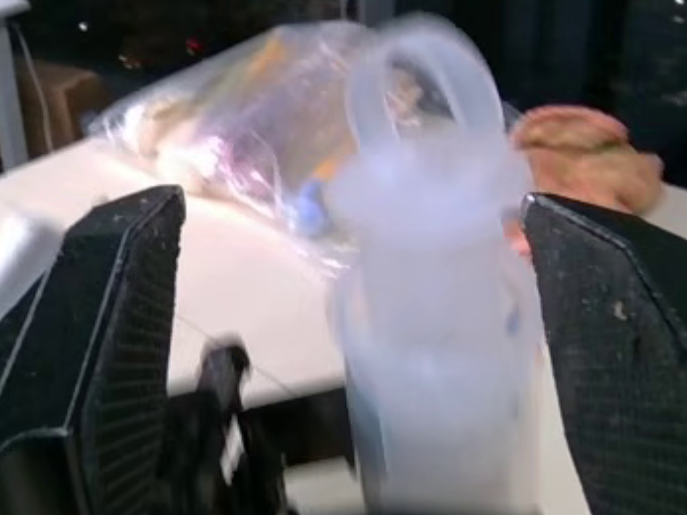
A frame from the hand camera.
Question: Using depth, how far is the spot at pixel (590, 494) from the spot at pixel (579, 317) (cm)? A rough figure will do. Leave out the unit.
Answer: 2

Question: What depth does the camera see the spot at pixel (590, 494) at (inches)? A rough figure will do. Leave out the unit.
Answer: 4

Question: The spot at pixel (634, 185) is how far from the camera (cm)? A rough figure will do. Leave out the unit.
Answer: 63

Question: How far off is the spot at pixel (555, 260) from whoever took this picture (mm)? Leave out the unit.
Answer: 96

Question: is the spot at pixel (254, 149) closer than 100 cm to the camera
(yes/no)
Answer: Yes.

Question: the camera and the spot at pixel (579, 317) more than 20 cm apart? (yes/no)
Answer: No.

